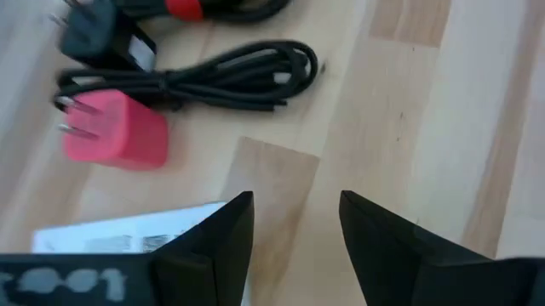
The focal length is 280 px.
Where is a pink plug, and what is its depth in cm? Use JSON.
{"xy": [115, 140], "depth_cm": 12.7}
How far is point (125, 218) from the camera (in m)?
0.151
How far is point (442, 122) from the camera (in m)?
0.133
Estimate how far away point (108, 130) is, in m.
0.128
